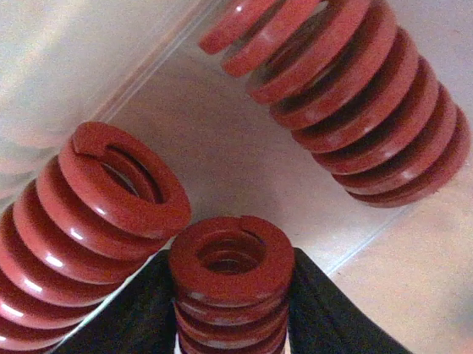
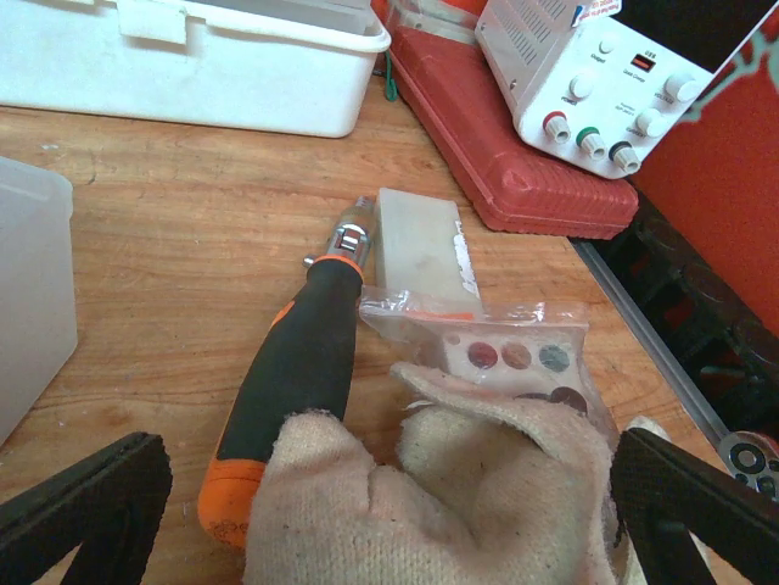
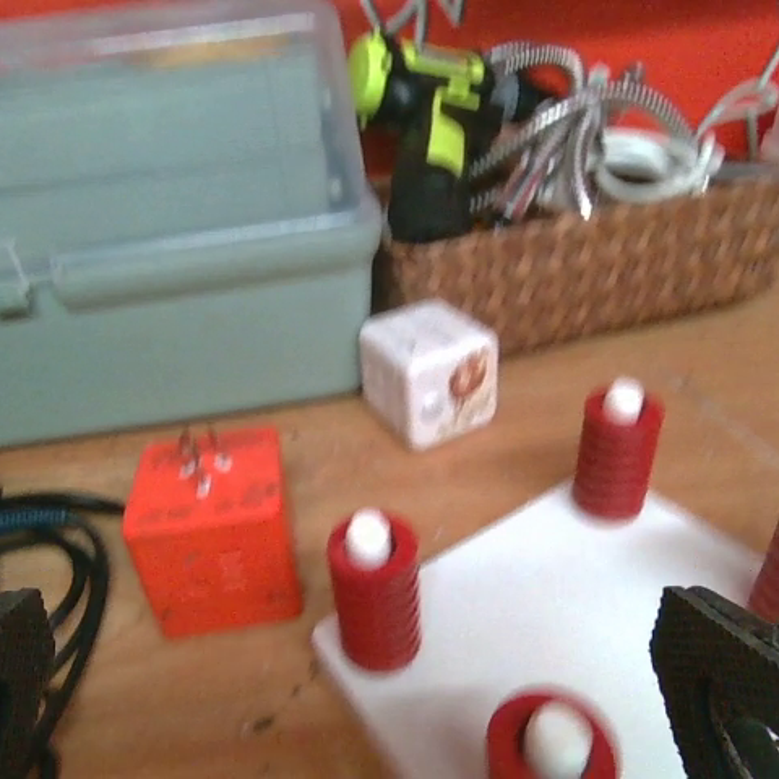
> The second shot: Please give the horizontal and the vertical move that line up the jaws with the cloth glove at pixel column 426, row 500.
0.9 centimeters to the right, 2.0 centimeters down
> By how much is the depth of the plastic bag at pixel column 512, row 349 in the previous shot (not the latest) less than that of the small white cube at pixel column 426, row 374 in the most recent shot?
13.4 centimeters
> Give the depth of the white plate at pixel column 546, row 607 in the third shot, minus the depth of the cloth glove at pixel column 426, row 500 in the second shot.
12.7 centimeters
